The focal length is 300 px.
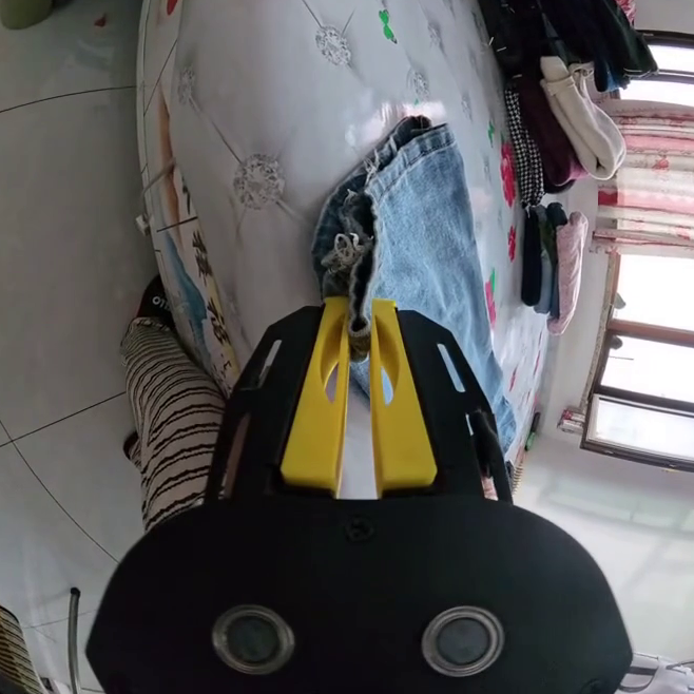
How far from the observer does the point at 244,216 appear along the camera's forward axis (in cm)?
16.8

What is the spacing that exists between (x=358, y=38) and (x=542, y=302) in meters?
0.74

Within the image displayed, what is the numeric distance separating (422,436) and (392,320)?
1.96 inches

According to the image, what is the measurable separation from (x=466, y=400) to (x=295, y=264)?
141mm

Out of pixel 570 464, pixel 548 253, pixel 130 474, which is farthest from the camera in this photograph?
pixel 570 464

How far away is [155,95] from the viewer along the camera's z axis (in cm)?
27.3

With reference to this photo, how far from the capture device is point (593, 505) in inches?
59.05

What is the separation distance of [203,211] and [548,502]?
2487 mm

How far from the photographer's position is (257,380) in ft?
0.28

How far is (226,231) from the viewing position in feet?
0.60

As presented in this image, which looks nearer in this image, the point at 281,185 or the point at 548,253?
the point at 281,185

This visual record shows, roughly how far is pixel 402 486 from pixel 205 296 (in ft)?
1.03

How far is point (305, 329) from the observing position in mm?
104

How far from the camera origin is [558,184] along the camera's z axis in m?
0.46

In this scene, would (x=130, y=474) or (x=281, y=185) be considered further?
(x=130, y=474)

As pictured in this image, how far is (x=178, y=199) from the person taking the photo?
28.2 cm

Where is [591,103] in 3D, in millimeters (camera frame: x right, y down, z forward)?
(541, -510, 359)

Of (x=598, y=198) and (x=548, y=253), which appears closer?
(x=548, y=253)

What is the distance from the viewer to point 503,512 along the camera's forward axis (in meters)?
0.05

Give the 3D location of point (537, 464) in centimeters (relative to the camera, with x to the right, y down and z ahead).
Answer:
(147.6, 99.3, 199.2)

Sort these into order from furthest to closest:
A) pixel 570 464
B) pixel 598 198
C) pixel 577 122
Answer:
pixel 570 464 > pixel 598 198 > pixel 577 122

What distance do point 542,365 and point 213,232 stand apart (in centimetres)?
208.5

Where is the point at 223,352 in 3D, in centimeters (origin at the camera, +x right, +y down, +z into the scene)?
(-14.7, 1.0, 33.8)
